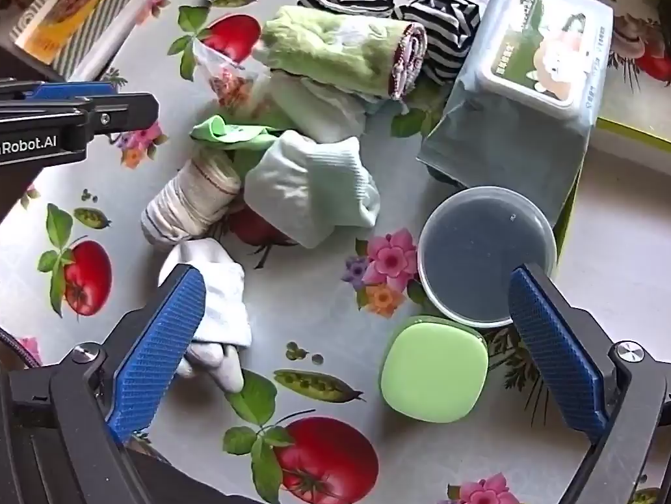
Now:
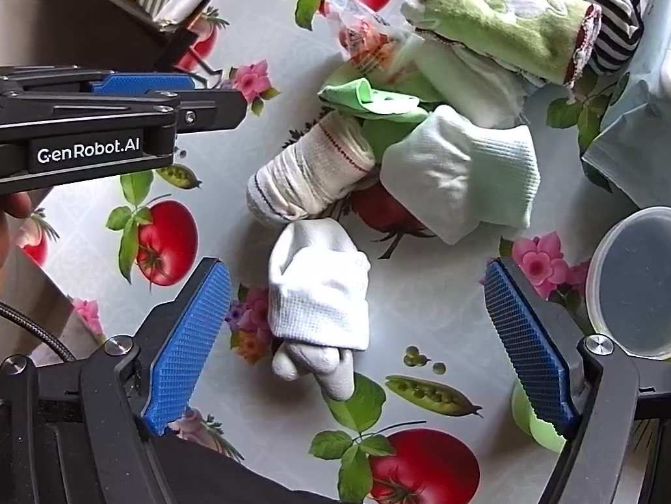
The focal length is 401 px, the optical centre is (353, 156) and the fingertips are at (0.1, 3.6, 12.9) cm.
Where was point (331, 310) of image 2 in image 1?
[211, 311]
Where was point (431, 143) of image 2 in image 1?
[274, 162]
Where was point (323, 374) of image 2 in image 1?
[212, 368]
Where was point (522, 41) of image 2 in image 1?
[347, 66]
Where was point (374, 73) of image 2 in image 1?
[238, 111]
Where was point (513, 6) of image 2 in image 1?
[340, 37]
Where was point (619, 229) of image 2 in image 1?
[441, 212]
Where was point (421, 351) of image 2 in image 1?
[299, 346]
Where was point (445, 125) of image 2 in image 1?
[285, 145]
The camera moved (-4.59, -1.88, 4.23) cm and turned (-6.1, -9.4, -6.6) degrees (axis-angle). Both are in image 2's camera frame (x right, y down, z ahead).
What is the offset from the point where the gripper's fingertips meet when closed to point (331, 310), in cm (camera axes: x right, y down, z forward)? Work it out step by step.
Match in image 1: (211, 311)
Lens distortion: too large to triangulate
Depth by eye ≈ 19.4 cm
Right of the camera ≈ -1.1 cm
Down from the camera ≈ 7.9 cm
From the fingertips = (right, down, depth) - fingertips = (-1.1, 7.9, 19.4) - (0.1, 3.6, 12.9) = (-1.2, 4.3, 6.5) cm
If I closed now, would that point be between the fingertips? no
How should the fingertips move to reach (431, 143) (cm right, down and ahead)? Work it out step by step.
Match in image 1: (274, 162)
Lens distortion: small
Without the rotation = (274, 162) rotated by (6.1, 9.4, 6.6) degrees = (343, 114)
Parallax in x = 343 - 431 = -88 px
Pixels from centre = 343 - 353 = -10 px
Depth = (focal length × move right - pixels from centre × move ahead) / parallax = (401 × (-4.59) - (-10) × 4.23) / (-88) = (-1840.59 - (-42.3)) / (-88) = -1798.29 / (-88) = 20.4 cm
Right of the camera = (x - centre x) × depth / focal length = (431 - 353) × 20.4 / 401 = 4.0 cm
Down from the camera = (y - centre y) × depth / focal length = (143 - 156) × 20.4 / 401 = -0.7 cm
From the fingertips = (right, down, depth) - fingertips = (4.0, -0.7, 20.4) - (0.1, 3.6, 12.9) = (3.9, -4.3, 7.5) cm
If I closed now, would that point be between the fingertips? no
